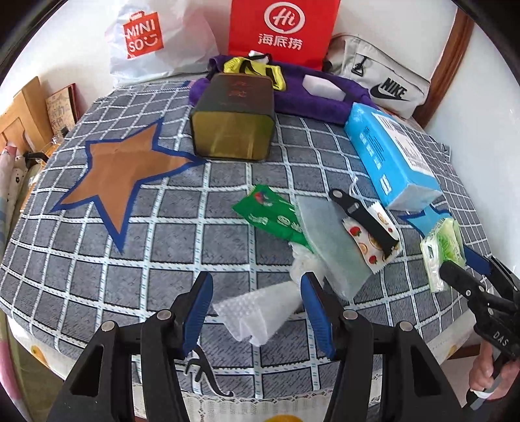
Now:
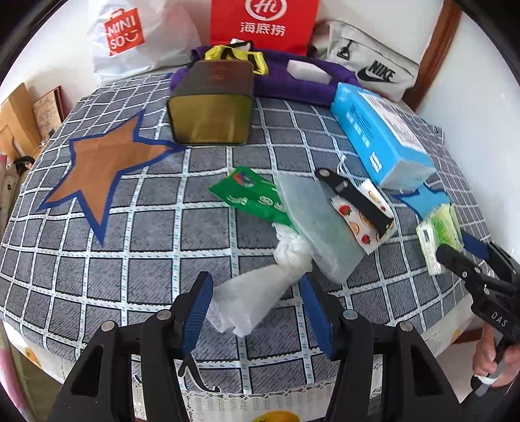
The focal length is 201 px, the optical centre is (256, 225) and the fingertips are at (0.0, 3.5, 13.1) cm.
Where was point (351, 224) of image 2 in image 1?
[360, 244]
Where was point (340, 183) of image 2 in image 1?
[351, 204]
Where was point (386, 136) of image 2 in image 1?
[397, 160]
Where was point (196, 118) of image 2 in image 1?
[217, 133]
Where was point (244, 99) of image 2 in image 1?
[266, 119]
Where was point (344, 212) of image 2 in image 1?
[354, 233]
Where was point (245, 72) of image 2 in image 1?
[266, 92]
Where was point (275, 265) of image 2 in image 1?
[290, 281]
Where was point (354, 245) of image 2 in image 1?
[361, 265]
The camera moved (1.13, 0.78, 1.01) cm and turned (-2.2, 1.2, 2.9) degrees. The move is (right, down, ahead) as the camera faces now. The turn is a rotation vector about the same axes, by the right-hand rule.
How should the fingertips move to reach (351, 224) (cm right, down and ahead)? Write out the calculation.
In image 1: (360, 244)
Lens distortion: too large to triangulate
Depth by eye ≈ 16.1 cm
Right of the camera ≈ 8.2 cm
Down from the camera ≈ -0.1 cm
From the fingertips = (right, down, depth) - fingertips = (8.2, -0.1, 16.1) - (0.0, 3.5, 13.1) = (8.2, -3.6, 3.0) cm
Between the fingers? no
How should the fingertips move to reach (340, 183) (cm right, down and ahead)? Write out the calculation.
In image 1: (351, 204)
Lens distortion: small
With the camera's turn undone = (351, 204) rotated by (2.2, -1.2, -2.9) degrees = (345, 192)
Shift in y = 192 - 183 = 9 px, too small to triangulate
Depth by eye ≈ 18.1 cm
Right of the camera ≈ 8.1 cm
Down from the camera ≈ -4.2 cm
From the fingertips = (right, down, depth) - fingertips = (8.1, -4.2, 18.1) - (0.0, 3.5, 13.1) = (8.1, -7.7, 5.0) cm
Between the fingers? no
